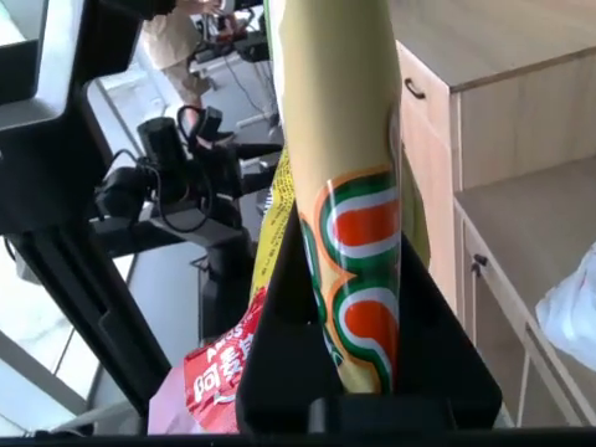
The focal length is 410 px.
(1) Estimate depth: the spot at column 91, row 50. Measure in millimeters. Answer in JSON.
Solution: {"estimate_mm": 202}
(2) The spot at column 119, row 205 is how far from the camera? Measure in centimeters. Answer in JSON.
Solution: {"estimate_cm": 61.2}
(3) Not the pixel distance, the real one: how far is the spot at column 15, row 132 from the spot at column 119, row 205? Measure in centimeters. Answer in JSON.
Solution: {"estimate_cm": 42.1}
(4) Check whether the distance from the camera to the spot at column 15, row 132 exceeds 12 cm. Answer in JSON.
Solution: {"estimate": true}
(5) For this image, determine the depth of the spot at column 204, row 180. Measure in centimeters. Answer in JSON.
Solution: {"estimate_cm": 61.5}
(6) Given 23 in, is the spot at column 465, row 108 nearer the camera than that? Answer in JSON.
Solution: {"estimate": false}
